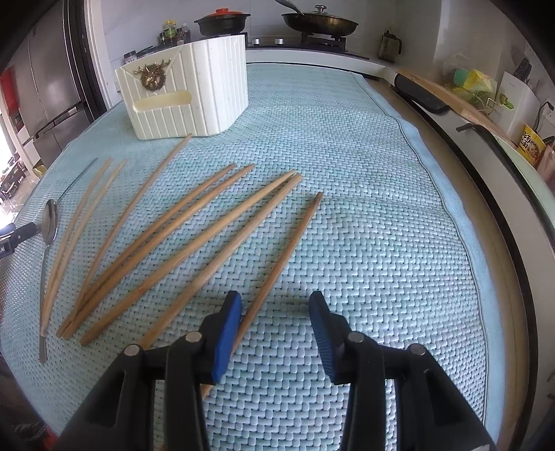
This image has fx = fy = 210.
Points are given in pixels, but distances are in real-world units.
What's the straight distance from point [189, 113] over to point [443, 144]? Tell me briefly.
Straight-line distance, point [189, 113] to point [443, 144]: 0.415 meters.
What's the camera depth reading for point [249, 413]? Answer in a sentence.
In camera coordinates, point [249, 413] has a depth of 0.088 meters.
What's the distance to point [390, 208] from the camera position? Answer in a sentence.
The image puts point [390, 208] at a depth of 0.171 meters.
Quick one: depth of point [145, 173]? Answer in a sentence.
The camera is separated from point [145, 173] by 0.199 meters.
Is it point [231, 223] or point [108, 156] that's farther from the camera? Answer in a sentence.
Of point [231, 223] and point [108, 156], the one farther from the camera is point [108, 156].
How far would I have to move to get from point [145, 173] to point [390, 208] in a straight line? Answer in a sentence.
Point [390, 208] lies at a distance from point [145, 173] of about 0.254 meters.
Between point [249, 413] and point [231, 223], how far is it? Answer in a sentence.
The actual distance between point [231, 223] and point [249, 413] is close to 0.131 meters.
